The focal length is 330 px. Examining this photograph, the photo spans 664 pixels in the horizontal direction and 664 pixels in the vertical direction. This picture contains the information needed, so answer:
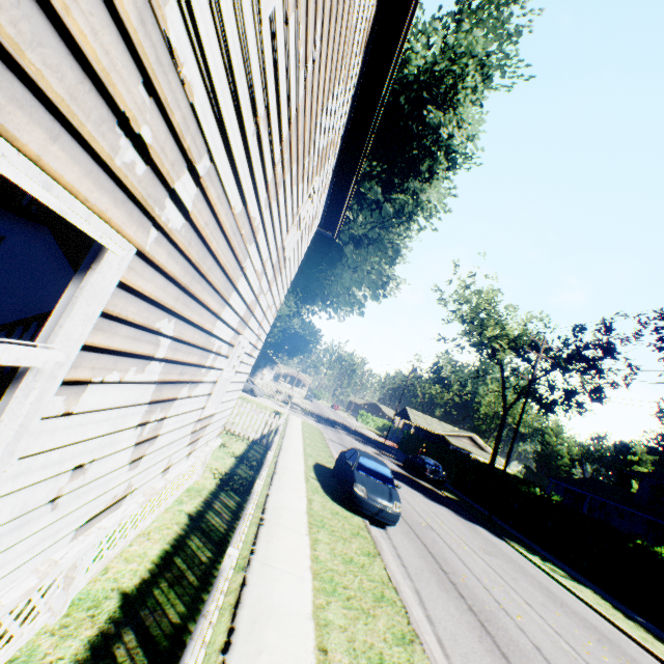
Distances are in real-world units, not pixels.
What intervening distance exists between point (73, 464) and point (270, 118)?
350 cm

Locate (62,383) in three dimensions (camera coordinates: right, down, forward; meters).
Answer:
(-1.63, 0.31, 2.01)

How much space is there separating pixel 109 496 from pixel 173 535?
9.57 ft

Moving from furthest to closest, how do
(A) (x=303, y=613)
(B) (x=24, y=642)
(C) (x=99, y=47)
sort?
(A) (x=303, y=613) → (B) (x=24, y=642) → (C) (x=99, y=47)

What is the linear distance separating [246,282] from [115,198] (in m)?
3.18

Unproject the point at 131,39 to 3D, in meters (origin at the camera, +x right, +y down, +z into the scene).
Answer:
(-0.91, -1.32, 1.50)

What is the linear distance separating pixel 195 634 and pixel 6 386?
3.95 metres

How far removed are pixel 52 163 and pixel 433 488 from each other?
2707 centimetres

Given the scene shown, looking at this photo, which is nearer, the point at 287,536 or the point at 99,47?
the point at 99,47

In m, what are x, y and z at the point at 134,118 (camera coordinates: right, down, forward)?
(-1.01, -1.09, 1.70)

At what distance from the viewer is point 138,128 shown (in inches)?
68.9

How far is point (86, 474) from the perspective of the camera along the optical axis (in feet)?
9.04

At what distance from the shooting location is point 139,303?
245 cm

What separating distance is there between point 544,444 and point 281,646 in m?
94.5

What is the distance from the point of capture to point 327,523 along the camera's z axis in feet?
28.8

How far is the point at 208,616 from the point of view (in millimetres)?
2811

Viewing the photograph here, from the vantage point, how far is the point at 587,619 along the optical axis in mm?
10258

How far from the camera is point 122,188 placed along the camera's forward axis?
5.98 ft

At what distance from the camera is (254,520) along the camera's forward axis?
7.22m

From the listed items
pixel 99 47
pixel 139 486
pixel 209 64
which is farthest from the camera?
pixel 139 486

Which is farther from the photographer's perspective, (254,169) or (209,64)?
(254,169)

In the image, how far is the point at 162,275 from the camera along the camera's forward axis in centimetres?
259

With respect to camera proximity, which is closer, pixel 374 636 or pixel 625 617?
pixel 374 636
